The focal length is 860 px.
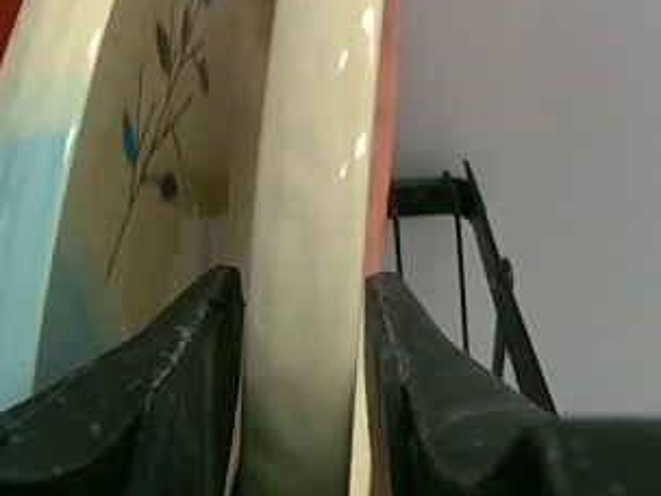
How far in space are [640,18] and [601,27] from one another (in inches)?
0.52

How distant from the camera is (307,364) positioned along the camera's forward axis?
4.55 inches

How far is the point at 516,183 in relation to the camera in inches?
13.08

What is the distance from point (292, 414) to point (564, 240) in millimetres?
257

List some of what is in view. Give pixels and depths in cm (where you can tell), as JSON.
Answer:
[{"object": "cream-blue plate", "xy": [120, 98], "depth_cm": 12.9}, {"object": "rack wire", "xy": [481, 253]}]

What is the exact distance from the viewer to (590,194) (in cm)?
33.5

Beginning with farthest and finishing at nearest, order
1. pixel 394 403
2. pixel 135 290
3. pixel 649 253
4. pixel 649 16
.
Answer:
pixel 649 253
pixel 649 16
pixel 135 290
pixel 394 403

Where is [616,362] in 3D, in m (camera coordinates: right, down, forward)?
(0.133, 0.053, 0.400)

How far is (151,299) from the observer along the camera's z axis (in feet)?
0.55

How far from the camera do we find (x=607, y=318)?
38.1 centimetres

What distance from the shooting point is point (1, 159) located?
0.11 m

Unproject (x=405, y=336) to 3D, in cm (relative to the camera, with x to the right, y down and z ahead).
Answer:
(1.0, 1.1, 10.9)

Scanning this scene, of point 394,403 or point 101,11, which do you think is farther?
point 101,11

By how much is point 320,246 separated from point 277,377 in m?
0.02

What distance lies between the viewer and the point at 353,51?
0.12 meters

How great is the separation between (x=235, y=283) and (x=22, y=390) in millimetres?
47

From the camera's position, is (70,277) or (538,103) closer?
(70,277)

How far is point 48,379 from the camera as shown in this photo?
116 mm
